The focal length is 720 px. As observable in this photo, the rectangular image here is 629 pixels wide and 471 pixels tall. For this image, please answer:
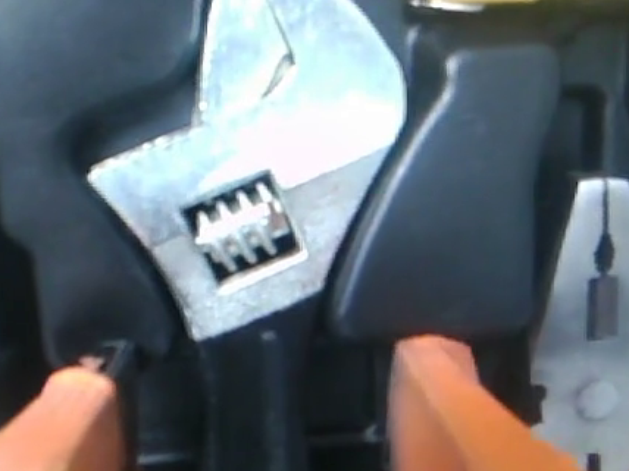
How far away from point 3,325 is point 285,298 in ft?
0.150

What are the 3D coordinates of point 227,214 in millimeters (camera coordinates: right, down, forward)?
(-14, -3, 113)

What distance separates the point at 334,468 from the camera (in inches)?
5.46

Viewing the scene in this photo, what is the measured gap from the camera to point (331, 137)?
0.112 meters

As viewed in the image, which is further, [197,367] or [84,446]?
[197,367]

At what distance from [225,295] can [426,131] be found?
41 millimetres

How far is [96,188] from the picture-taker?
109 mm

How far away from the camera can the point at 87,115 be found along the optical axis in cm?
10.5

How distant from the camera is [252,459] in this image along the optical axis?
12.7 centimetres

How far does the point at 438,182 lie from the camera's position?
4.52 inches

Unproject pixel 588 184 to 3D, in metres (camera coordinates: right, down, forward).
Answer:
(0.047, -0.009, 0.128)

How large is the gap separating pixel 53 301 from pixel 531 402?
0.281 ft

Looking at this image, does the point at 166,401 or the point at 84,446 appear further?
the point at 166,401

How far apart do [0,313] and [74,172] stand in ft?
0.089

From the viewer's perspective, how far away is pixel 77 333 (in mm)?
115

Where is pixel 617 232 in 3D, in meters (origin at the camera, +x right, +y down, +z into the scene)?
(0.053, -0.001, 0.131)

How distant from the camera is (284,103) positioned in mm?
109

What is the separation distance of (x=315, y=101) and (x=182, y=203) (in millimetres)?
26

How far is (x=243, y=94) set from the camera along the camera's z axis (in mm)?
108

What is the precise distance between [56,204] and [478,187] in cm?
6.6
